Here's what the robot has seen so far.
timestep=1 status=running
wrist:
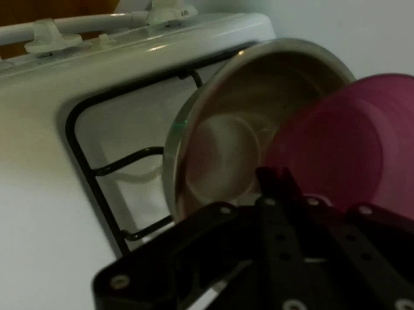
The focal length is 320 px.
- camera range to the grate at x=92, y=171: 0.261 m.
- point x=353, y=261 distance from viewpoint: 0.086 m.
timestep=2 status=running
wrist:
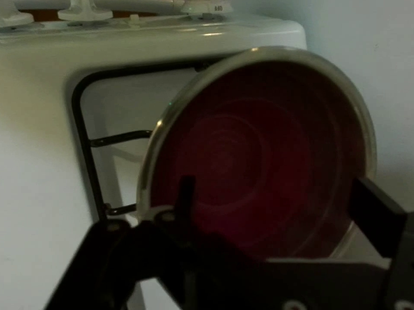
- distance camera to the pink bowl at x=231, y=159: 0.289 m.
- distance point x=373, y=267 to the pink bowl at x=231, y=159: 0.199 m.
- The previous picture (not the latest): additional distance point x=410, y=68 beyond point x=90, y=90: 0.051 m.
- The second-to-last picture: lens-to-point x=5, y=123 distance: 0.233 m.
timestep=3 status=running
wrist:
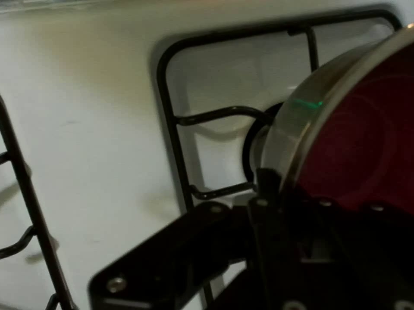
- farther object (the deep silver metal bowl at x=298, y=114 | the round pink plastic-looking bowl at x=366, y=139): The round pink plastic-looking bowl.
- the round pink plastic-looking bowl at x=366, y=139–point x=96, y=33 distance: 0.210 m.
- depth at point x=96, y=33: 0.217 m.
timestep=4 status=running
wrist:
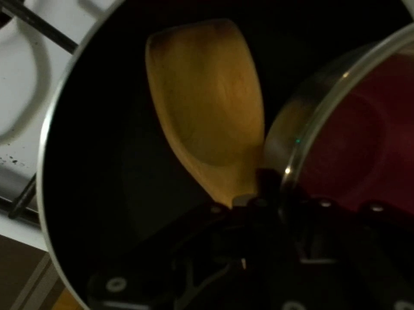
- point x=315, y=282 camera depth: 0.085 m.
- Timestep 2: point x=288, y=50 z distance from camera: 0.189 m.
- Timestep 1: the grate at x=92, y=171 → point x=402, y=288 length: 0.234 m.
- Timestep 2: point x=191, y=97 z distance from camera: 0.178 m.
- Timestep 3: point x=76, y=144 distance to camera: 0.227 m.
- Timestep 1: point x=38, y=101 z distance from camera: 0.243 m.
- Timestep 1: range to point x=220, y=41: 0.325 m.
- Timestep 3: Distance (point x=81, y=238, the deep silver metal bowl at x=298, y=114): 0.185 m.
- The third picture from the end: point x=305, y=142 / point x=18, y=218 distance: 0.242 m.
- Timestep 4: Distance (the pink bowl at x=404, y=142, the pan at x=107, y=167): 0.205 m.
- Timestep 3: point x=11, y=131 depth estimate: 0.215 m.
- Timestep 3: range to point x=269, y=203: 0.127 m.
